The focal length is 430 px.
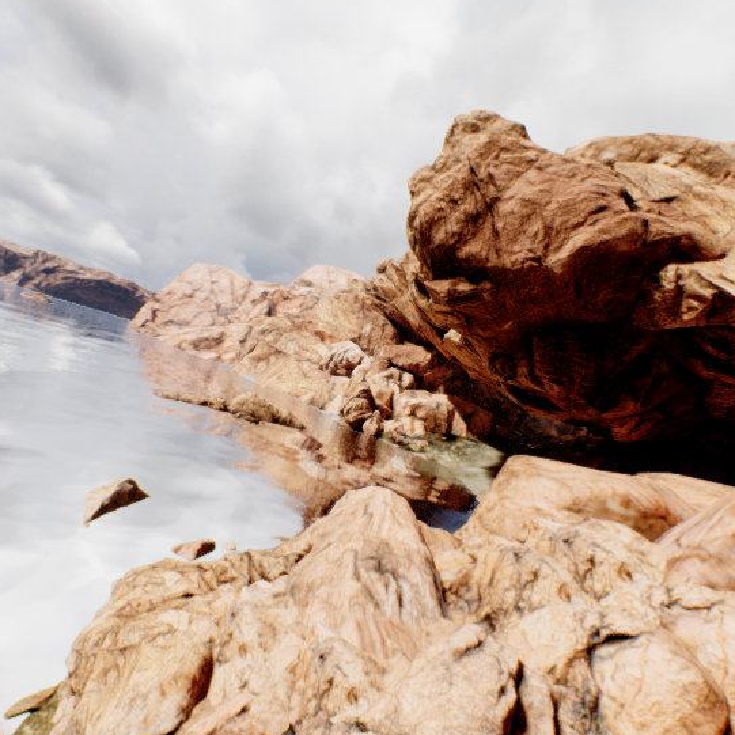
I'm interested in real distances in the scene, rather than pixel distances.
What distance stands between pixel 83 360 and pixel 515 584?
54.4 meters

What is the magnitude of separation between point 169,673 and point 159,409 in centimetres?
3375

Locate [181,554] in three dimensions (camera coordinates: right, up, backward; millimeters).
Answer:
(-7093, -7109, -16431)

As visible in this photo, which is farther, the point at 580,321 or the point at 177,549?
the point at 580,321

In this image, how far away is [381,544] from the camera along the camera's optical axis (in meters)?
9.57

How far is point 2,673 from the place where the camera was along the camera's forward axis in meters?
9.44

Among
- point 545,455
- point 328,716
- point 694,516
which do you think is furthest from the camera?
point 545,455

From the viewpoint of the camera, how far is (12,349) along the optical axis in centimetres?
4256

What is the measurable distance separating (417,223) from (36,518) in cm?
3612

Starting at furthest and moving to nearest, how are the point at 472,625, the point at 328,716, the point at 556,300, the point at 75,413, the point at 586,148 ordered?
1. the point at 586,148
2. the point at 556,300
3. the point at 75,413
4. the point at 472,625
5. the point at 328,716

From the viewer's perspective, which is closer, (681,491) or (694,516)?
(694,516)

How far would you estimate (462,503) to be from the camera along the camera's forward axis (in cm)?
4125

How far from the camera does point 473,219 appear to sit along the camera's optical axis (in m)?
38.3

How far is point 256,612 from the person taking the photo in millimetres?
8882

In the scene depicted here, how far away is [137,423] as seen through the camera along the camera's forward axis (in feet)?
104

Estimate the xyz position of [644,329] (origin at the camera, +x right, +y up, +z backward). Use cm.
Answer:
(2337, 327, -3790)

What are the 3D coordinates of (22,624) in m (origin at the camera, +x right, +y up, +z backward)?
(-8.79, -6.53, -10.86)

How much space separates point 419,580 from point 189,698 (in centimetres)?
476

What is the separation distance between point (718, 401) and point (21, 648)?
50433mm

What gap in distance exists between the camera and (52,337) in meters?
59.0

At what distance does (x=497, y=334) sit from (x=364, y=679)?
39.5 metres

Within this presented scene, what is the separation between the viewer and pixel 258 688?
7.56 m

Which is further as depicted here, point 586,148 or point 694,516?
point 586,148
